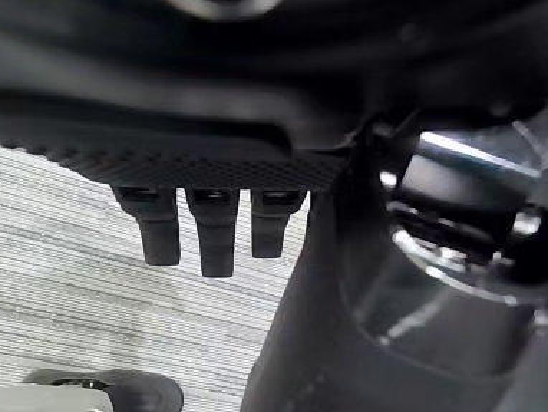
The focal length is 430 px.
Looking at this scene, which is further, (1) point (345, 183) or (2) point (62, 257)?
(2) point (62, 257)

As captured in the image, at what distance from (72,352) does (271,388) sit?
0.570m

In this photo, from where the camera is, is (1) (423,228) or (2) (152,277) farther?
(2) (152,277)

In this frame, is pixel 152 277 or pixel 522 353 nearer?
pixel 522 353

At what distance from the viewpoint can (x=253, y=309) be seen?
661 mm

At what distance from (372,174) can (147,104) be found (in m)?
0.032

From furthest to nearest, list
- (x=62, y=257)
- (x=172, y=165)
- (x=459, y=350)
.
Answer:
(x=62, y=257) → (x=172, y=165) → (x=459, y=350)

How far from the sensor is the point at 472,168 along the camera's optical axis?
2.48 inches

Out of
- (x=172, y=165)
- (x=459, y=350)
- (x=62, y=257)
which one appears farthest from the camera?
(x=62, y=257)

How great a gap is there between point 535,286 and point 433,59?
37 mm

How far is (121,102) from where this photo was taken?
59mm

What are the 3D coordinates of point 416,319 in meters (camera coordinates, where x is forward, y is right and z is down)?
(0.059, 0.020, 0.016)

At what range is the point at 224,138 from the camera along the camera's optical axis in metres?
0.070

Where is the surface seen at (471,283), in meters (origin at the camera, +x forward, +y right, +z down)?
(0.059, 0.027, 0.011)

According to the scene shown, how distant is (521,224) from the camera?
2.87 inches

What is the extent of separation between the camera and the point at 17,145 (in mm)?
69

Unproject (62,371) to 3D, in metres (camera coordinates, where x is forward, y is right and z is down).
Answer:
(0.546, -0.280, 0.218)

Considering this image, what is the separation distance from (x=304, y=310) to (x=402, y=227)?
0.079 ft

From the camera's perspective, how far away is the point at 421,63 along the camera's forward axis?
0.051 meters

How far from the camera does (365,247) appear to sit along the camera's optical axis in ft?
0.208

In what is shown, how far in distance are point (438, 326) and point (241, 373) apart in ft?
2.047

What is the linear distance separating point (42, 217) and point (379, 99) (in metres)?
0.618

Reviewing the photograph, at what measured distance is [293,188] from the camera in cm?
8.9
